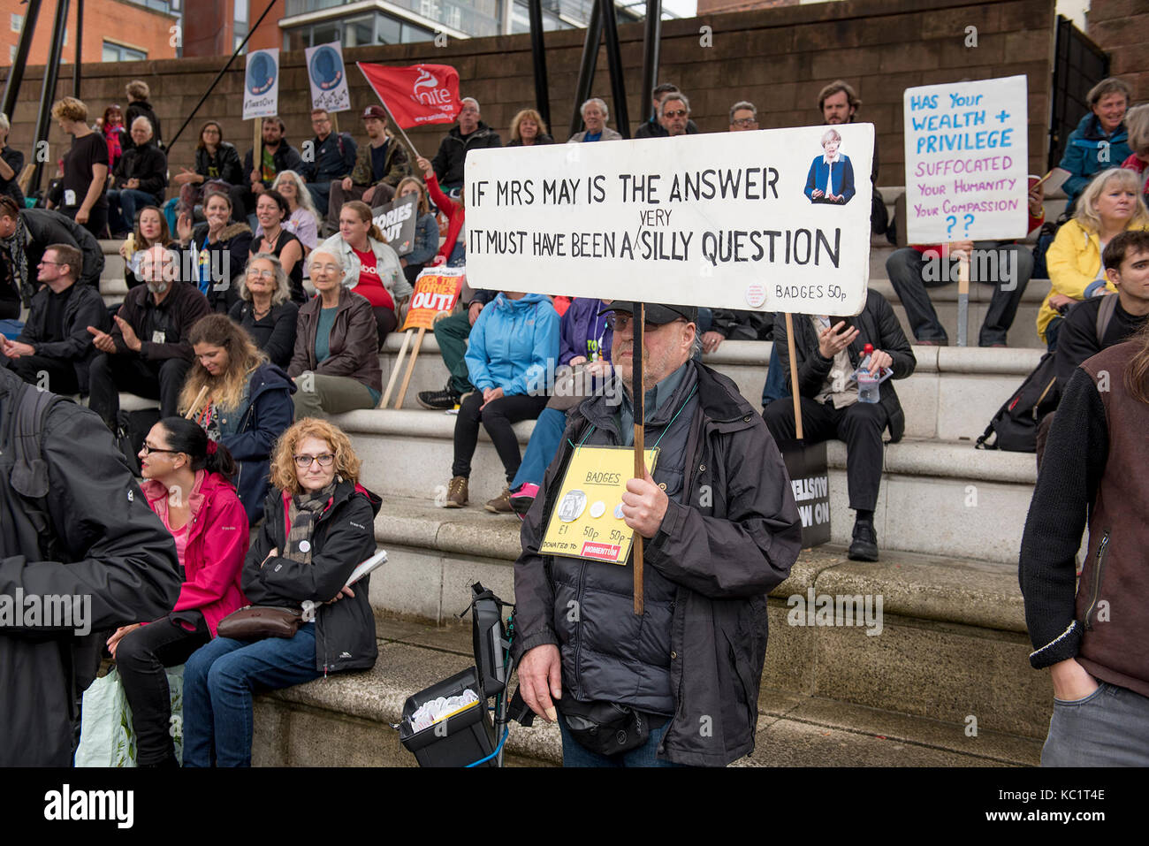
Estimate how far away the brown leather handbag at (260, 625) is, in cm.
445.7
